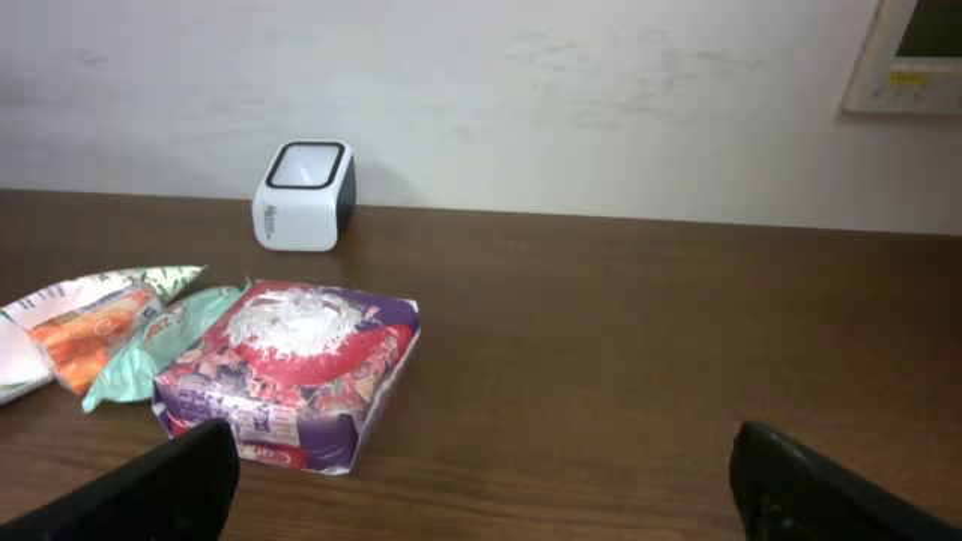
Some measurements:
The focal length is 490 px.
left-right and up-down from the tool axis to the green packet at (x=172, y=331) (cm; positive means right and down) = -21.2, 10.7
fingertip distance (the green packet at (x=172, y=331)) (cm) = 31.9
